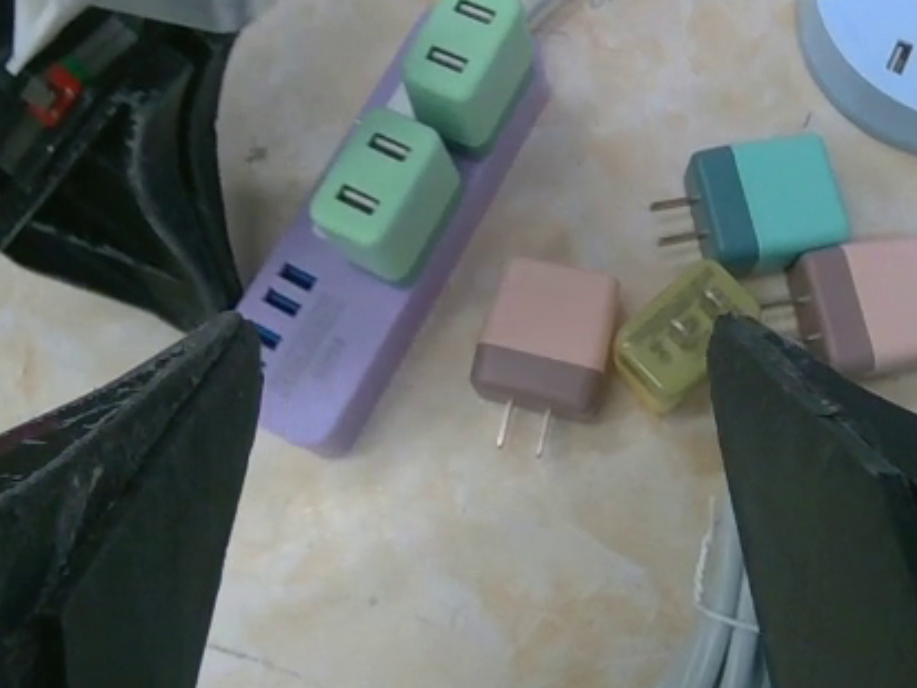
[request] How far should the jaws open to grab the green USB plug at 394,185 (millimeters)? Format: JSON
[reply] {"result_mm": 38}
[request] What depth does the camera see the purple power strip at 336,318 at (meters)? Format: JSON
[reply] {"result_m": 0.308}
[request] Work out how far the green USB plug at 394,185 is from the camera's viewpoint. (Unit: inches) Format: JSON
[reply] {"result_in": 10.6}
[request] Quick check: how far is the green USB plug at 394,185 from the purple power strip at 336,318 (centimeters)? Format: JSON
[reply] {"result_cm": 6.1}
